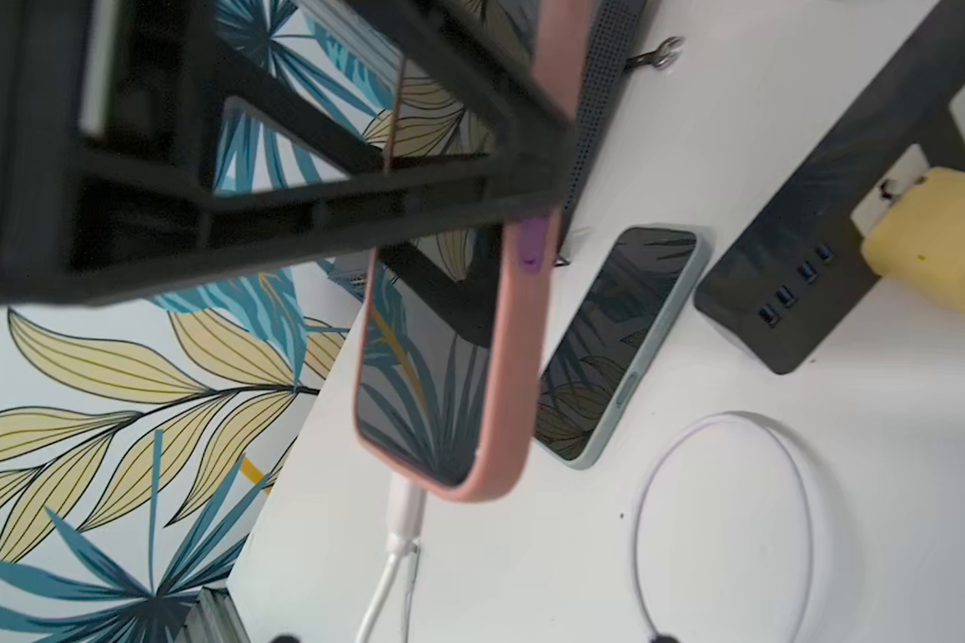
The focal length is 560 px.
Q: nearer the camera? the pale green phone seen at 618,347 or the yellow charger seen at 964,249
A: the yellow charger
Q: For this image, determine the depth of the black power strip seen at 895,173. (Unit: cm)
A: 21.7 cm
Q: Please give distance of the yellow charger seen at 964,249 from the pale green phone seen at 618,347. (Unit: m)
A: 0.165 m
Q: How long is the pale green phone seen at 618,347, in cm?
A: 14.7 cm
